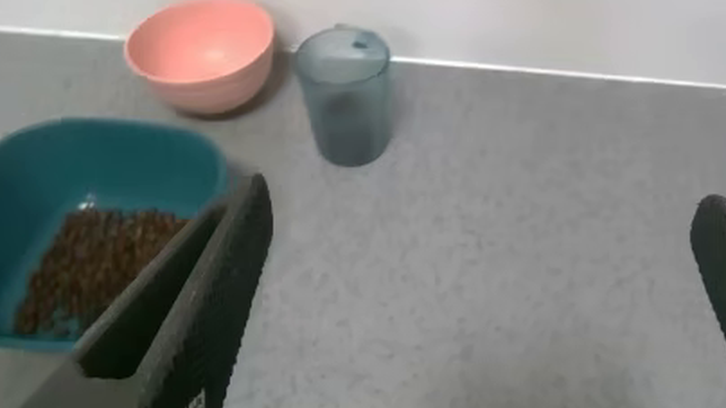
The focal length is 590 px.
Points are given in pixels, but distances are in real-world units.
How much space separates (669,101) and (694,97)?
3.1 centimetres

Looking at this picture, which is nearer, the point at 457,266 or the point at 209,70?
the point at 457,266

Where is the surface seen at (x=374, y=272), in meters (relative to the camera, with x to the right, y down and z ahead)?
(0.011, 0.060, 0.507)

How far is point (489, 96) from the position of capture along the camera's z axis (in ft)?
2.136

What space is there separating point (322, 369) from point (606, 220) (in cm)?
29.2

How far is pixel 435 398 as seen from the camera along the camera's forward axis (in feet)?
1.396

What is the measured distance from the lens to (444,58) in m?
0.692

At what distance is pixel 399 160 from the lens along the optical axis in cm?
59.3

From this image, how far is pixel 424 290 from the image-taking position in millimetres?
490

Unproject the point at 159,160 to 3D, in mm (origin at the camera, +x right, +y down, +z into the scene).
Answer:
(-177, -37, 538)

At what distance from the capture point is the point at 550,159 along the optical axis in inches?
22.88

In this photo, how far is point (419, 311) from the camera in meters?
0.477

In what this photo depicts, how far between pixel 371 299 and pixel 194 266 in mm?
397

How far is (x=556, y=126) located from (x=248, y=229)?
1.826ft

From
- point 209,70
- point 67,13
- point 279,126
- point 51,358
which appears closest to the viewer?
point 51,358

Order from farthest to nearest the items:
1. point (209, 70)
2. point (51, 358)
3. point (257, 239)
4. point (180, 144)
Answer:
point (209, 70), point (180, 144), point (51, 358), point (257, 239)

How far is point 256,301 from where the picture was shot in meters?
0.496

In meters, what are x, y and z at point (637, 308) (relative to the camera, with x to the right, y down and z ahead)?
(0.229, 0.087, 0.460)

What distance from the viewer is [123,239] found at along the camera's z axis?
1.758 feet

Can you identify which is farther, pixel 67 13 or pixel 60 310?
pixel 67 13

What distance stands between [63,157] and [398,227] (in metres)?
0.301

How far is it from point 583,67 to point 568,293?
0.312 meters

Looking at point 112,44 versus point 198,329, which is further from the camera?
point 112,44
